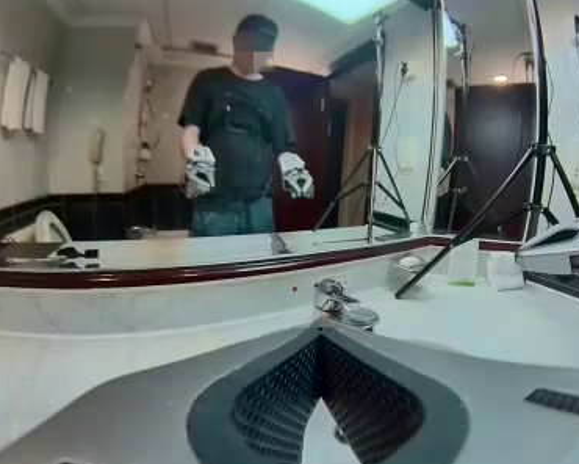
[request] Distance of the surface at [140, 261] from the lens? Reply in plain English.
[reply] The surface at [140, 261] appears at a camera distance of 732 mm.
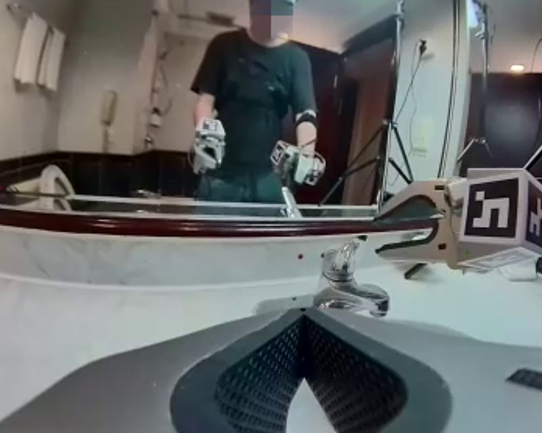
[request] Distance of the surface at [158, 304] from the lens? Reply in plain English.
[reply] The surface at [158, 304] appears at a camera distance of 373 mm.
